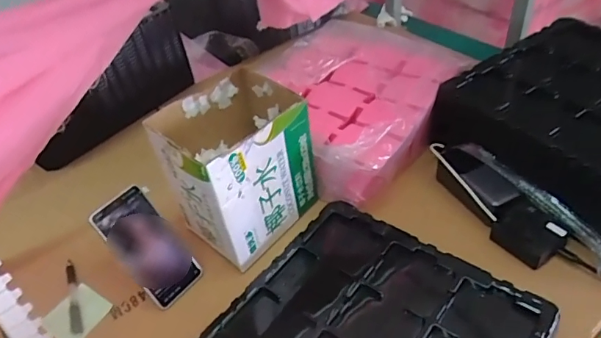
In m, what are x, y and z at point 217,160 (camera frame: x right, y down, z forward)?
(-0.098, -0.010, 0.555)

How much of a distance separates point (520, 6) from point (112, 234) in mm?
756

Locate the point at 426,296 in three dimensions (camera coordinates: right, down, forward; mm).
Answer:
(160, 162, 600)

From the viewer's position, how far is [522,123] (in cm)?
69.8

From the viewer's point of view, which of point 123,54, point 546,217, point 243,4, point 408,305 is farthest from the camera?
point 243,4

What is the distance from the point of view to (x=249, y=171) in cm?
61.6

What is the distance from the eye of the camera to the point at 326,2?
2.933 ft

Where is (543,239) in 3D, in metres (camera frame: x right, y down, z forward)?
(0.331, 0.097, 0.643)

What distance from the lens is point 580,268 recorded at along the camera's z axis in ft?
2.037

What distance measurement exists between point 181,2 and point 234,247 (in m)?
0.753

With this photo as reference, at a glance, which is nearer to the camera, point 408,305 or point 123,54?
point 408,305

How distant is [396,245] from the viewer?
0.665 meters

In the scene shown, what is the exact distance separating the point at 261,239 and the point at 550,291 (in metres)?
0.392

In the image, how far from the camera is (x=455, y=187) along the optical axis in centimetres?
74.3

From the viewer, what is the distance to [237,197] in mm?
618

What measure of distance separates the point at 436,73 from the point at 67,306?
2.258ft

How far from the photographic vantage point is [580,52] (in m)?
0.782

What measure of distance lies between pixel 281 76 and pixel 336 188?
0.767ft

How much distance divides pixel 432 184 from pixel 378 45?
321 millimetres

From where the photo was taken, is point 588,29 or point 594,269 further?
point 588,29

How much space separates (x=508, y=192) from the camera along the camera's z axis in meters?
0.680

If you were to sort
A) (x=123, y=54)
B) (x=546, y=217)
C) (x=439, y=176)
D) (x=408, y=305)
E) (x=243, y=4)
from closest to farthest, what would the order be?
(x=408, y=305), (x=546, y=217), (x=439, y=176), (x=123, y=54), (x=243, y=4)

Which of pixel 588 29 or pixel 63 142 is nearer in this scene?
pixel 588 29
